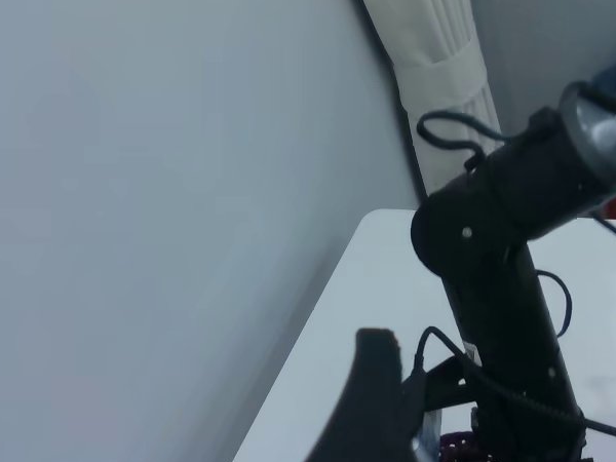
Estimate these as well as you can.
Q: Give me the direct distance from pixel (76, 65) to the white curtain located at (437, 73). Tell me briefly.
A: approx 34.5 inches
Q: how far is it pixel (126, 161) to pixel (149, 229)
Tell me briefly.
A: About 3.3 inches, straight-line.
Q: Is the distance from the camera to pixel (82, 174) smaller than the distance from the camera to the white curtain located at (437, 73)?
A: Yes.
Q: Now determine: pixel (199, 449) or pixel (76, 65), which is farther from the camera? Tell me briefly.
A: pixel (199, 449)
